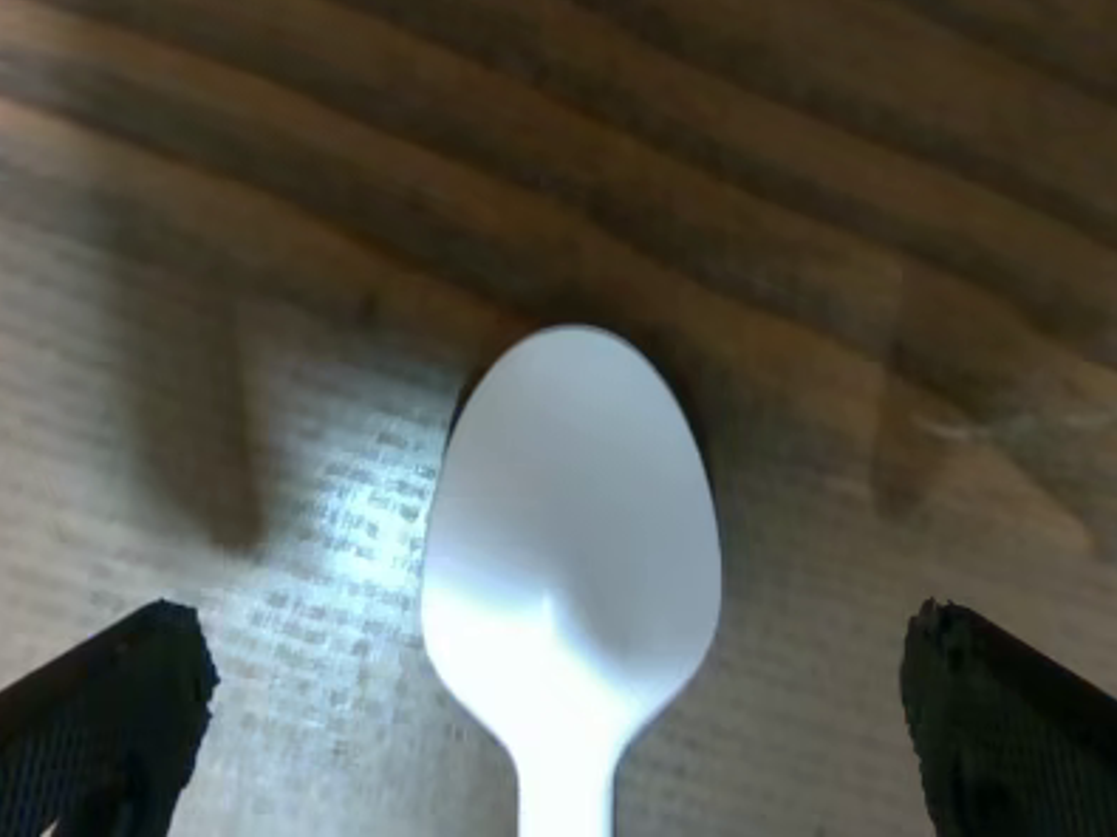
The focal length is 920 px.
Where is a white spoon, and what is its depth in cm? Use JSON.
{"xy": [575, 564], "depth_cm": 10.0}
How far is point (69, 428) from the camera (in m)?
0.103
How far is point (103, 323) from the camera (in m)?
0.099
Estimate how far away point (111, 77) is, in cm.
9.1
